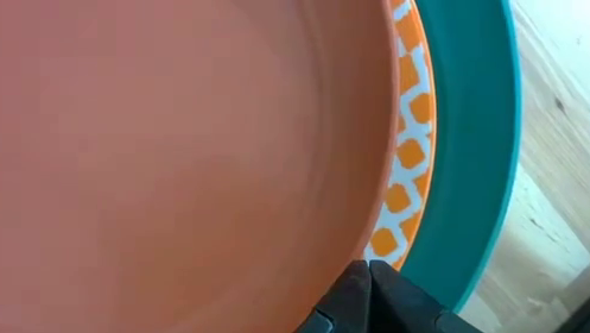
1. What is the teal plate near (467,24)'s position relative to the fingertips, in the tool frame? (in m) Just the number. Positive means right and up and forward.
[0.034, 0.070, 0.058]
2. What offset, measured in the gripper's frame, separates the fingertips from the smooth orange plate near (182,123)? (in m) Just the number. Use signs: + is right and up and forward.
[-0.069, 0.036, 0.045]
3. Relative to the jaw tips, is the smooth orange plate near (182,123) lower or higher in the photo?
higher
